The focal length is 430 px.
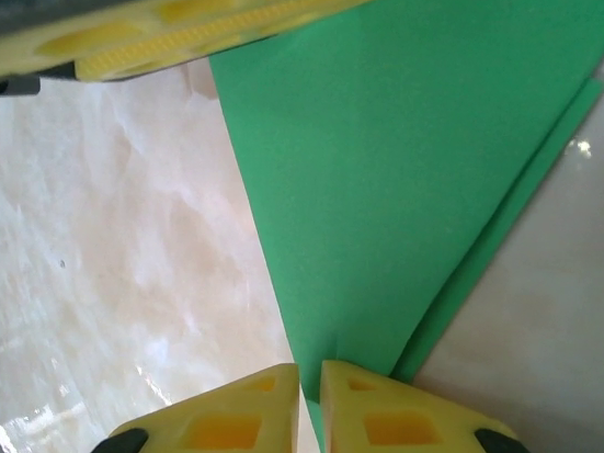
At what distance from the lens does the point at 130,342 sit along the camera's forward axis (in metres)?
0.148

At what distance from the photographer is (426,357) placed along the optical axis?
0.078m

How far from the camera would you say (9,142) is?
19.1 cm

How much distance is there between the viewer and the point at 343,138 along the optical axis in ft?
0.261

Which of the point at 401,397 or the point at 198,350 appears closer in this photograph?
the point at 401,397

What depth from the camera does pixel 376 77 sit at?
7.3cm

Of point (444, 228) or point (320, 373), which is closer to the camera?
point (444, 228)

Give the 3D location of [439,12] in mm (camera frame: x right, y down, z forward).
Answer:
(21, -33, 65)

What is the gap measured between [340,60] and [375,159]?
0.061ft

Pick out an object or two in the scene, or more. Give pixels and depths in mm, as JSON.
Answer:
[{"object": "paper", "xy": [398, 161], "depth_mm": 74}]

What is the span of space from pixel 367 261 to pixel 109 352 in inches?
4.77

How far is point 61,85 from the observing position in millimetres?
152

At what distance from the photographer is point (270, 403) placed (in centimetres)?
7.2

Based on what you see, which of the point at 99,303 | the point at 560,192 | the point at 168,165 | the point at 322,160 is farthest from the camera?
the point at 99,303

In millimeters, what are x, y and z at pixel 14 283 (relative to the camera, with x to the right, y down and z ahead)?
(-142, 28, 214)

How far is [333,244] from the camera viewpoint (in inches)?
3.37

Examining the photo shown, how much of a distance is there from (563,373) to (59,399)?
8.28 inches
